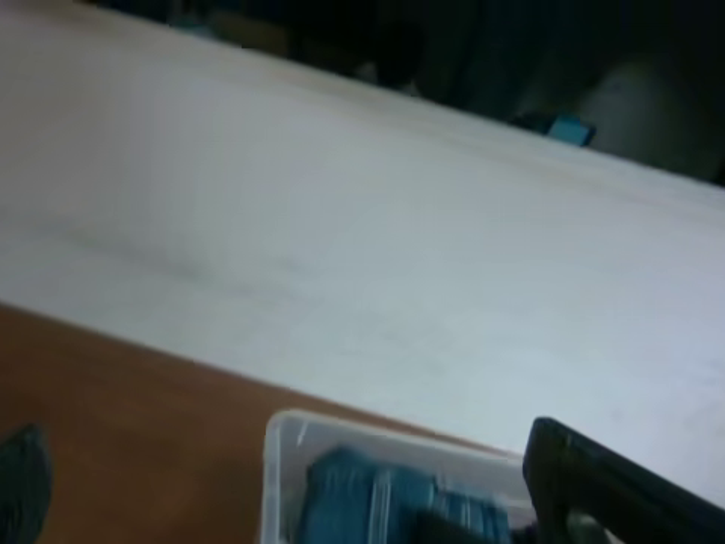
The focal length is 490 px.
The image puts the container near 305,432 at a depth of 0.40 metres.
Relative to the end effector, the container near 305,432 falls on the right.
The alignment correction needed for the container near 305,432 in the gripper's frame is 0.01 metres right and 0.22 metres down.
